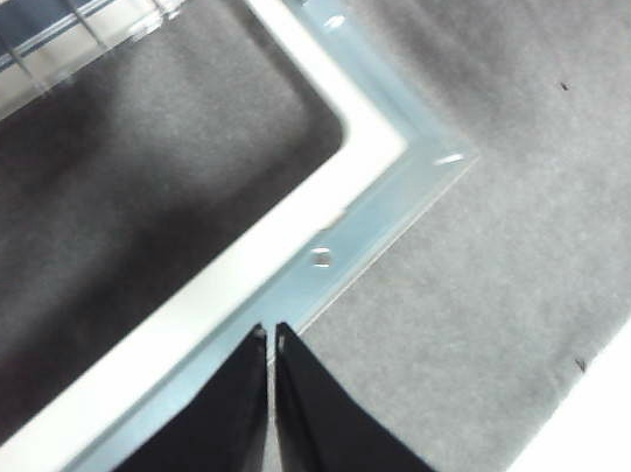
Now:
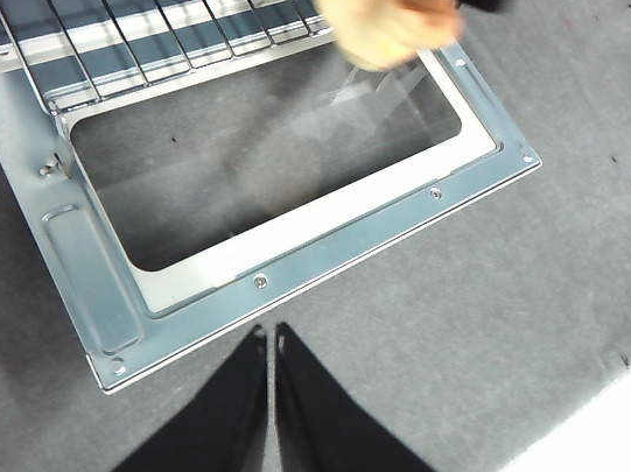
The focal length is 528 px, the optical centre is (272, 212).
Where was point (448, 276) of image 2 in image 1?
[356, 327]
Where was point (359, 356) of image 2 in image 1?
out of view
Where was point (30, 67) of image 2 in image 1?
out of view
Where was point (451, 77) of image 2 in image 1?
[324, 50]
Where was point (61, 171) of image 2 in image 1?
out of view
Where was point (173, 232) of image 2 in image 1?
out of view
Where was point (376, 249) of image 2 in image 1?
hidden
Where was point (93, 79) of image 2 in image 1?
out of view
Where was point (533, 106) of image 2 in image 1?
[454, 35]
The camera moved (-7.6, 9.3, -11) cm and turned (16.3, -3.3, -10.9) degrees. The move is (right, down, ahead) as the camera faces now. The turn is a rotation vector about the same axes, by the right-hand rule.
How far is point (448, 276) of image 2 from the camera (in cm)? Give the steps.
In image 1: (356, 327)
Lens distortion: small
Without the rotation = (356, 327) rotated by (-16.3, 3.3, 10.9) degrees = (357, 521)
Parallax in y = 521 − 276 = 245 px
Pixels from centre = 521 − 212 = 309 px
Depth = (focal length × move down − pixels from centre × move ahead) / parallax = (528 × 9.3 − 309 × (-11)) / 245 = (4910.4 − (-3399)) / 245 = 8309.4 / 245 = 33.9 cm
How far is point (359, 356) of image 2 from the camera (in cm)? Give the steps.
In image 1: out of view, so can't triangulate
Estimated depth ≈ 30.5 cm
